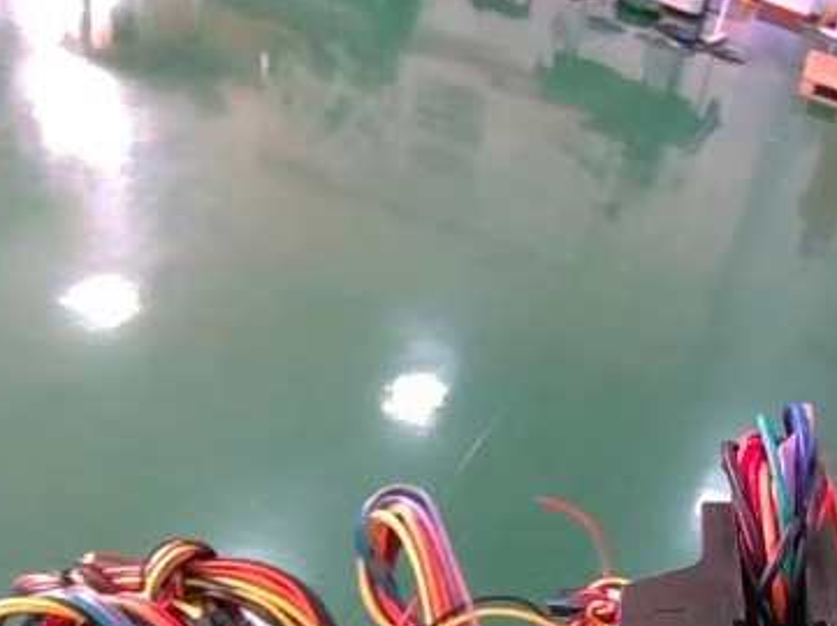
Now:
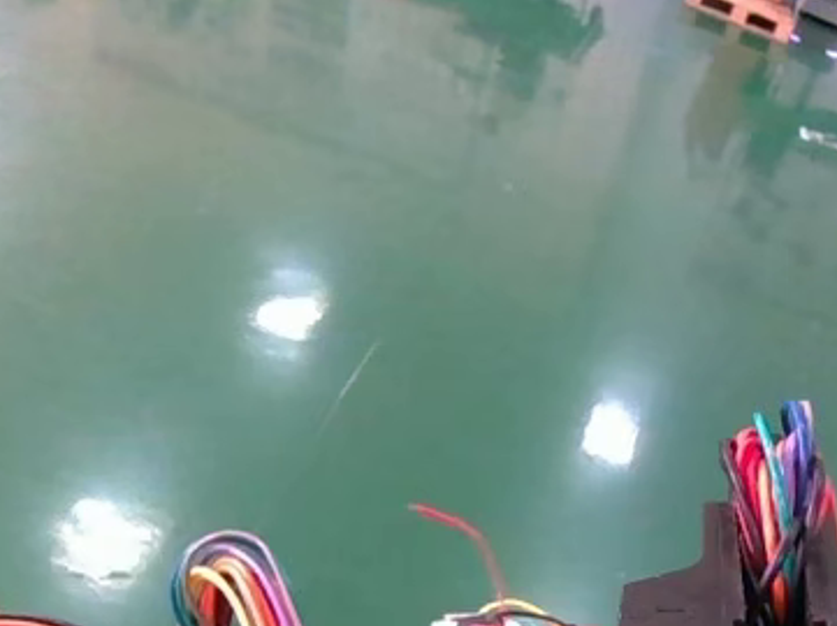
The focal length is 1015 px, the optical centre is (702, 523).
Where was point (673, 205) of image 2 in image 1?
[785, 282]
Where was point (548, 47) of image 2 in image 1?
[667, 138]
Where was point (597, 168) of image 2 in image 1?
[712, 249]
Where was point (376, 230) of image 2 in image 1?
[506, 308]
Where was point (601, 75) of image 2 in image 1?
[717, 163]
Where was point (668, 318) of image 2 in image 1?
[779, 389]
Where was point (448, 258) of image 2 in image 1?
[571, 333]
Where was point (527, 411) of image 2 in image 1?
[642, 475]
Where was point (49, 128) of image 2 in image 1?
[223, 222]
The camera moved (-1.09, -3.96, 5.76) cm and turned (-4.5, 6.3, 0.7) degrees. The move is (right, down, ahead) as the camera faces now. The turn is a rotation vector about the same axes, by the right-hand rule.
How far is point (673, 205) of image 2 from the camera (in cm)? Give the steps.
In image 1: (785, 282)
Lens distortion: small
With the camera's turn undone = (785, 282) rotated by (4.5, -6.3, -0.7) degrees = (670, 196)
Disparity in y = 196 - 205 = -9 px, too small to triangulate
Depth ≈ 307.4 cm
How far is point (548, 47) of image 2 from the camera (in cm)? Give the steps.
In image 1: (667, 138)
Lens distortion: small
With the camera's turn undone = (667, 138) rotated by (4.5, -6.3, -0.7) degrees = (546, 40)
Disparity in y = 40 - 47 = -7 px, too small to triangulate
Depth ≈ 374.3 cm
